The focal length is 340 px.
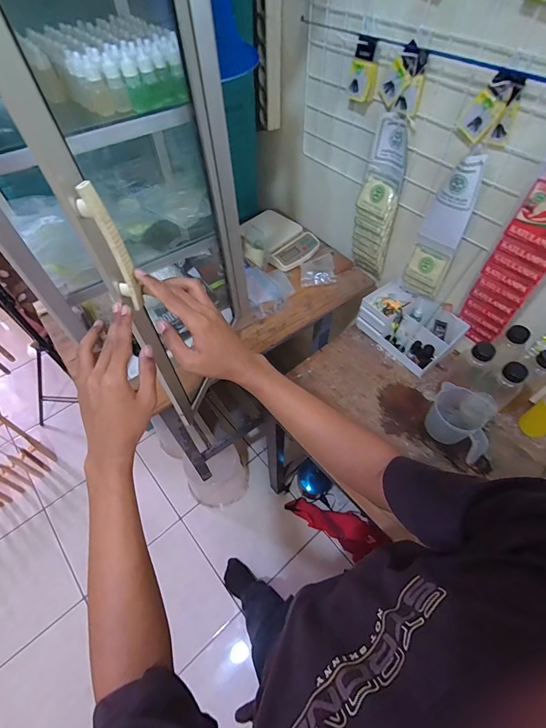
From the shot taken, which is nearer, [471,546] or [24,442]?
[471,546]

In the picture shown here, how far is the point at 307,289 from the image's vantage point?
92.2 centimetres

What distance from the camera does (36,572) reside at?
4.166ft

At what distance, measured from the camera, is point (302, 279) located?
3.071 ft

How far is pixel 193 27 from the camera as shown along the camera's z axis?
0.414 meters

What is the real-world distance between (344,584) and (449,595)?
0.171 m

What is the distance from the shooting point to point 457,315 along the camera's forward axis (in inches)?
32.63

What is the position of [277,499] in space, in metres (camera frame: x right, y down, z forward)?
(0.019, 0.549, 1.382)

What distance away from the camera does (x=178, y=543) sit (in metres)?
1.303

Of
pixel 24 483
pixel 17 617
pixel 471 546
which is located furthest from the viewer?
pixel 24 483

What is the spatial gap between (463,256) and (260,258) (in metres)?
0.508

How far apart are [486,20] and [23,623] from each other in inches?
77.19

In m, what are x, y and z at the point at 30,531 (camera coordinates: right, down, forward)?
(-0.925, 0.641, 1.326)

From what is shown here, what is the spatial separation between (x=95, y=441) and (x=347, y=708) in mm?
310

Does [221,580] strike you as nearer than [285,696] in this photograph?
No

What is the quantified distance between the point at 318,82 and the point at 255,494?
133.7 centimetres

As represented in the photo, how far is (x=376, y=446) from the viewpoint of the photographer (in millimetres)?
418

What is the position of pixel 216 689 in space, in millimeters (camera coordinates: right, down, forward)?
(-174, 999, 1054)

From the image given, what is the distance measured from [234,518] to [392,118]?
134.5cm

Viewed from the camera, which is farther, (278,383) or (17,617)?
(17,617)

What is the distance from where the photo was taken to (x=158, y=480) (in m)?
1.420

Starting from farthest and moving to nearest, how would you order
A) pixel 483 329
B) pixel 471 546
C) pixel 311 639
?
pixel 483 329
pixel 311 639
pixel 471 546

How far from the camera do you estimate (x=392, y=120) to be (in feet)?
2.258
